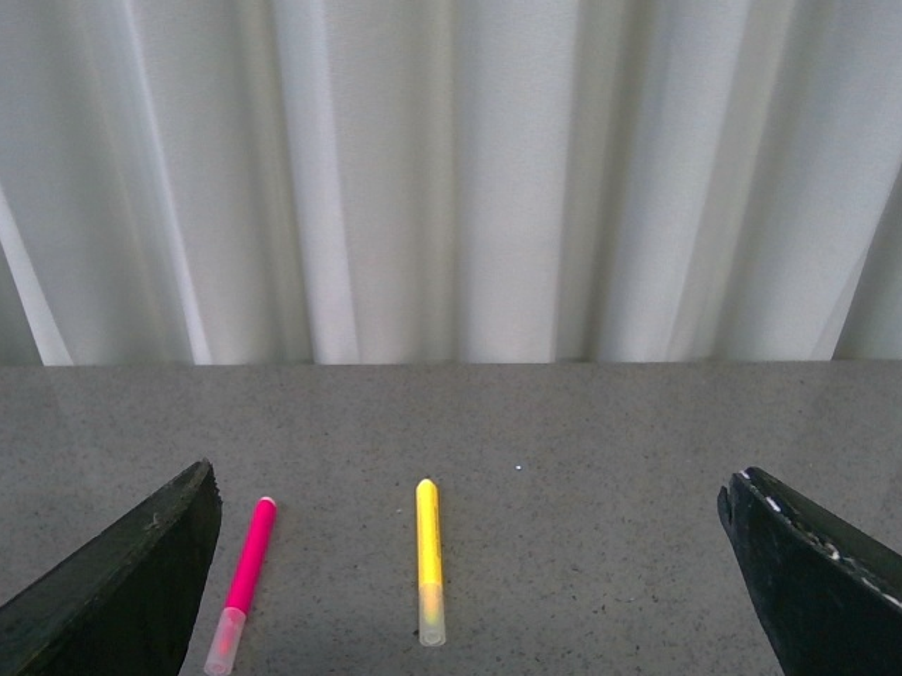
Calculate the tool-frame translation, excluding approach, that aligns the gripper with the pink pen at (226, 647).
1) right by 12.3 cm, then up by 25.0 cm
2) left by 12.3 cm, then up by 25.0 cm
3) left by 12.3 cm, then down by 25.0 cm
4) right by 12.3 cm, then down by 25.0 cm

3

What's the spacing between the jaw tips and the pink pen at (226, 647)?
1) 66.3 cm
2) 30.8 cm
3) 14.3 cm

2

